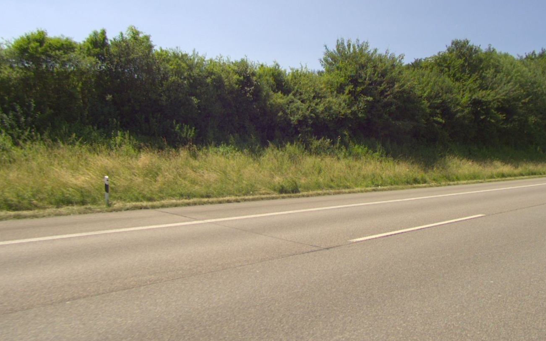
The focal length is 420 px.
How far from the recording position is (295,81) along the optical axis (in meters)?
30.1

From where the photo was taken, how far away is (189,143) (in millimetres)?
20641

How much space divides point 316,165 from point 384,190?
16.0 feet

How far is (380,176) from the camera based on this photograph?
25.8m

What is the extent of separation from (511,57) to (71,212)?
6298cm

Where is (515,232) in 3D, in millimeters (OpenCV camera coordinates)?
(5038, 1235, 8868)

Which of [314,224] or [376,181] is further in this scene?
[376,181]

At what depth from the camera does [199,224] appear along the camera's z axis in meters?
9.55

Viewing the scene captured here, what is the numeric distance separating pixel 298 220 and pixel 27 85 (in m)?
14.5

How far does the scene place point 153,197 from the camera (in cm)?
1539

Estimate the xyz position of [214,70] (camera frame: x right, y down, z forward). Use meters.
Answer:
(-3.37, -5.50, 23.79)

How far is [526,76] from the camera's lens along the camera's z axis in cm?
6283

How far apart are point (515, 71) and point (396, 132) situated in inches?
1305

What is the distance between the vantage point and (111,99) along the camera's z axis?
1990 cm

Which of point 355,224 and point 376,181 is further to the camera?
point 376,181

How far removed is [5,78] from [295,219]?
46.2 ft

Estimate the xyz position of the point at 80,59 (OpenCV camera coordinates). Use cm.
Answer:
(-882, -488, 1883)

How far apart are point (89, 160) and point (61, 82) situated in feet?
16.3

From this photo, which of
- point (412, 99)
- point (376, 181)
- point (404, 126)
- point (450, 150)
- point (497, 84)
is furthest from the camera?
point (497, 84)

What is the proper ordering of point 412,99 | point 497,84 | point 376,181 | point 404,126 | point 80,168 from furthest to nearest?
point 497,84 → point 412,99 → point 404,126 → point 376,181 → point 80,168

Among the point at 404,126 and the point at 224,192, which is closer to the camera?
the point at 224,192

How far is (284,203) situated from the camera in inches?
558

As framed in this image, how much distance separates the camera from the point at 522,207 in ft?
44.6
